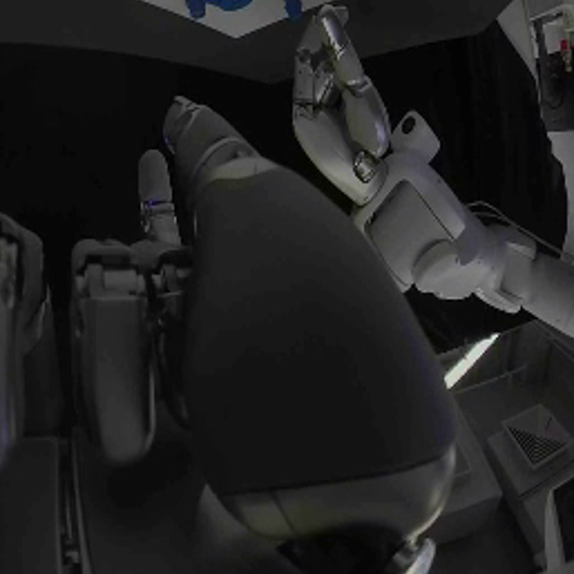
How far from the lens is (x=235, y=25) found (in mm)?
330

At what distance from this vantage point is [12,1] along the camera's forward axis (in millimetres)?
119

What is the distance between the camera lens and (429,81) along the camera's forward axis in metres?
1.09

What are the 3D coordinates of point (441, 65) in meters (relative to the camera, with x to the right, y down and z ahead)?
(0.733, -0.740, 1.109)

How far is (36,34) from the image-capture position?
0.578 ft

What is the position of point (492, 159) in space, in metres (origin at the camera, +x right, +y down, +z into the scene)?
(1.023, -0.431, 1.240)

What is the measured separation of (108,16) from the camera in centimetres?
20.9

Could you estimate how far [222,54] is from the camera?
17.16 inches

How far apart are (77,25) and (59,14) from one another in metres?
0.03

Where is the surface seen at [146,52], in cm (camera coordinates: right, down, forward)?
(-19.3, -26.3, 33.0)

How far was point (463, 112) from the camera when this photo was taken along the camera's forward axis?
118.6 centimetres

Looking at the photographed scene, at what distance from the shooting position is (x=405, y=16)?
0.41 m

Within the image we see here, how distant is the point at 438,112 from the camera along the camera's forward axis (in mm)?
1139
